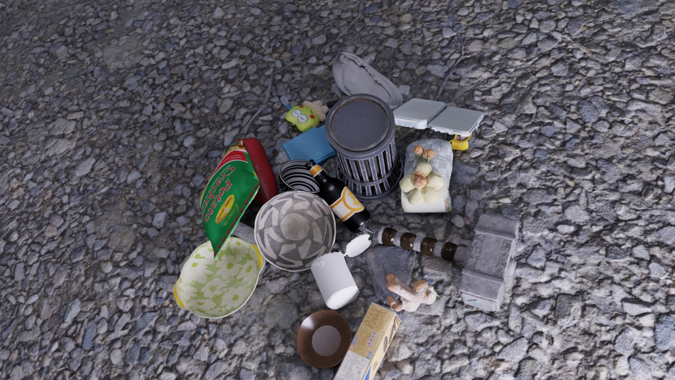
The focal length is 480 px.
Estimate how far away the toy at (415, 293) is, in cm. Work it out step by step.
Edges: (387, 296), (438, 296)
True span across the view ≈ 10.1 cm
Apparent span = 438 - 387 = 51 px
Distance = focal length * true span / apparent span = 480 * 10.1 / 51 = 95.1 cm
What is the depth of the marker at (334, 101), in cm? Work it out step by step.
Edges: (326, 105), (368, 94)
True span across the view ≈ 11.0 cm
Apparent span = sqrt((368 - 326)^2 + (105 - 94)^2) = 43 px
Distance = focal length * true span / apparent span = 480 * 11.0 / 43 = 122.8 cm
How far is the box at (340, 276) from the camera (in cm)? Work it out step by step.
Edges: (312, 274), (371, 240)
True span across the view ≈ 14.2 cm
Apparent span = sqrt((371 - 312)^2 + (274 - 240)^2) = 68 px
Distance = focal length * true span / apparent span = 480 * 14.2 / 68 = 100.2 cm
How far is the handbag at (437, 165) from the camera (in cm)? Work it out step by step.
Edges: (426, 139), (426, 213)
True span across the view ≈ 16.2 cm
Apparent span = 213 - 139 = 74 px
Distance = focal length * true span / apparent span = 480 * 16.2 / 74 = 105.1 cm
